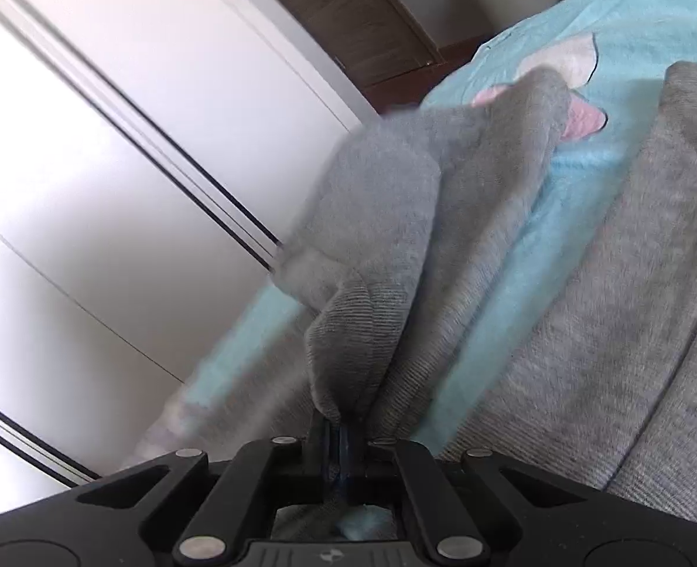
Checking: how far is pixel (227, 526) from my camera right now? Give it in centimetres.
5.9 centimetres
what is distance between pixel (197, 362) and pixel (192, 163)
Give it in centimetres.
53.8 centimetres
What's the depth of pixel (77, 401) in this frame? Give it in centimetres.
96.5 centimetres
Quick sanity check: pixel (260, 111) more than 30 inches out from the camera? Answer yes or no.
yes
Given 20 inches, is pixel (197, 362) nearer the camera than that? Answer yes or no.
no
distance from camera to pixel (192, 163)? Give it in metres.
1.052 metres
